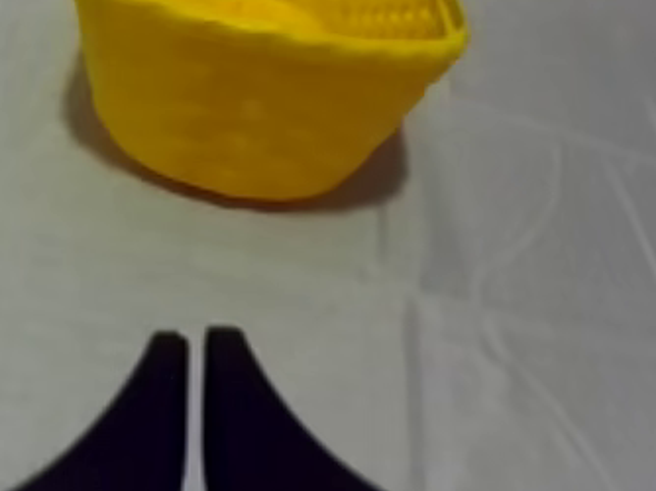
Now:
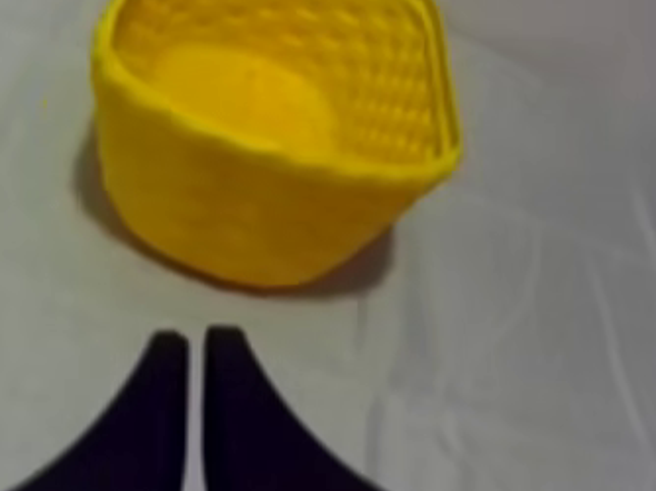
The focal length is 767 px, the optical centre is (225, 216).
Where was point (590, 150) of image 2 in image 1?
[591, 63]
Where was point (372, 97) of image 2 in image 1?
[365, 11]
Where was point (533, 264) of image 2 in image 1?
[551, 169]
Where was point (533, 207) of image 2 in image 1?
[542, 116]
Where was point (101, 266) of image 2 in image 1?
[99, 193]
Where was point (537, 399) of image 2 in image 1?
[576, 300]
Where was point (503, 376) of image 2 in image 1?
[538, 278]
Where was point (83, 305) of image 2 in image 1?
[83, 233]
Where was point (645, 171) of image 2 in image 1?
[649, 82]
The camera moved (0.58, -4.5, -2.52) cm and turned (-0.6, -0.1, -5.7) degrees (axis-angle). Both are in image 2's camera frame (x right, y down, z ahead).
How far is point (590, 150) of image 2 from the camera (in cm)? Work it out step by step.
Match in image 1: (591, 63)
Lens distortion: too large to triangulate
Estimated depth ~ 58.7 cm
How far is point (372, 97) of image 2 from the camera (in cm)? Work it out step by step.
Match in image 1: (365, 11)
Lens distortion: too large to triangulate
Estimated depth ~ 47.0 cm
